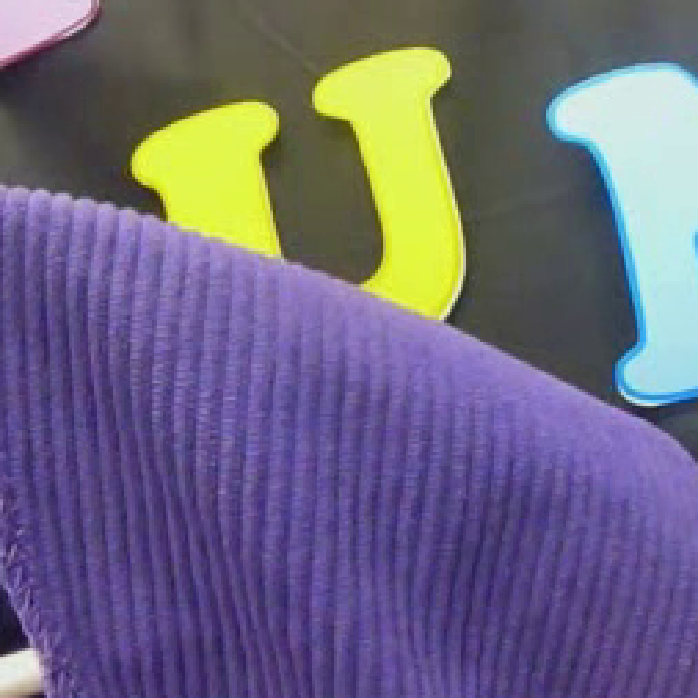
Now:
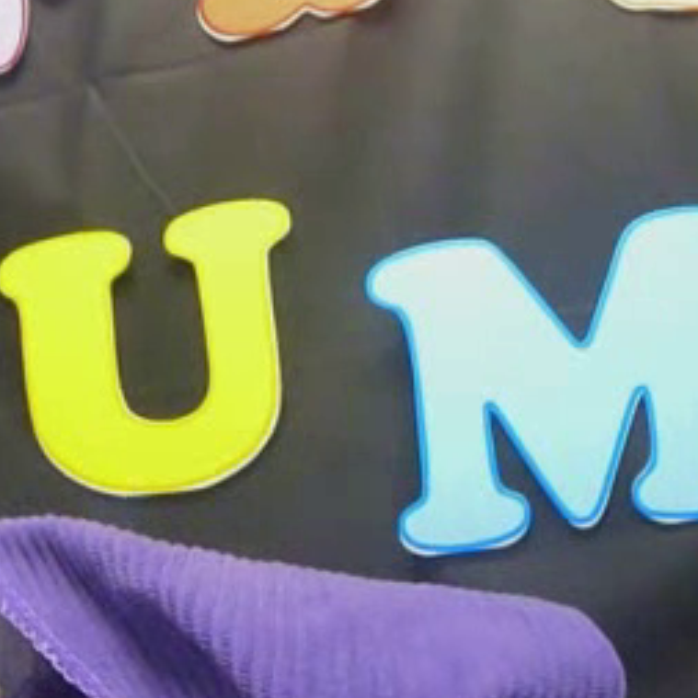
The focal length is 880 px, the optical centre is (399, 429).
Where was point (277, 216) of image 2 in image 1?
[434, 63]
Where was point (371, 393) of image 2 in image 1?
[570, 233]
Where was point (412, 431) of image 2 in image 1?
[620, 270]
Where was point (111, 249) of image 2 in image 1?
[256, 119]
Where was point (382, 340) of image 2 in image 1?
[574, 178]
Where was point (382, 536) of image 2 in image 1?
[605, 392]
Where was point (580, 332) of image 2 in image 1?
out of view
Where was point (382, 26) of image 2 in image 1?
out of view
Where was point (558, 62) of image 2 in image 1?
out of view
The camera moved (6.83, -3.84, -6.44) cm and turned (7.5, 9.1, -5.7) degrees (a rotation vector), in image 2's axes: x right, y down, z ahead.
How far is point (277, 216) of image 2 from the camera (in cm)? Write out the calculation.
Same point in image 1: (434, 63)
Lens distortion: too large to triangulate
Depth by eye ≈ 85.9 cm
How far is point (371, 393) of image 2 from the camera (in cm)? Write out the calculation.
Same point in image 1: (570, 233)
Lens distortion: too large to triangulate
Depth by eye ≈ 81.0 cm
